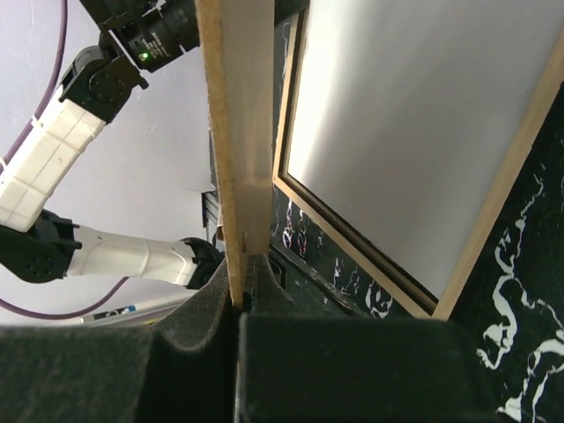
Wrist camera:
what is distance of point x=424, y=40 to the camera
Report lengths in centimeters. 34.3 centimeters.
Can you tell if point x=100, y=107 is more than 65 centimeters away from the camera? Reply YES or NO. NO
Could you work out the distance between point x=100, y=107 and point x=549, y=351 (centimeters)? Around 48.0 centimeters.
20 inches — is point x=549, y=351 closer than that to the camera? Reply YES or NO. YES
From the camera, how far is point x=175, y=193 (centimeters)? Its depth is about 93.9 centimeters.
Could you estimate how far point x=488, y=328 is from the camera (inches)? 12.9 inches, roughly.
